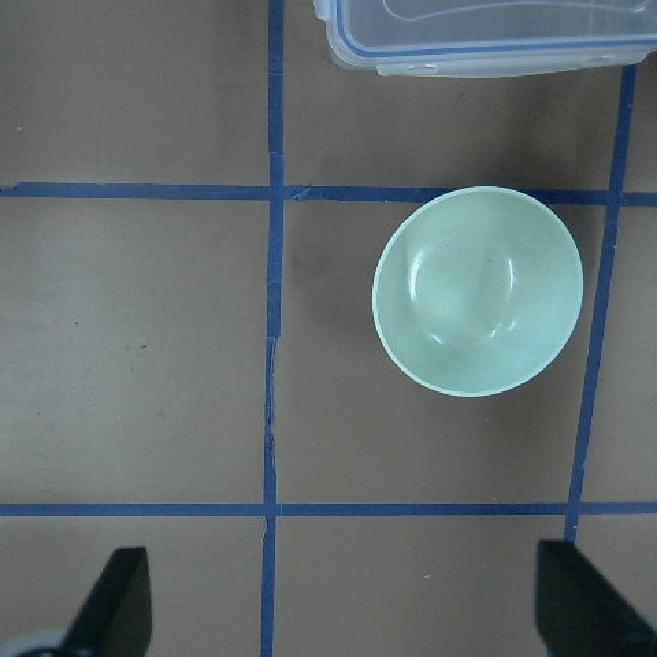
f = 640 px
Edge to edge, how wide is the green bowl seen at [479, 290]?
13.3 cm

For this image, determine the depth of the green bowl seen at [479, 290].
45.2 cm

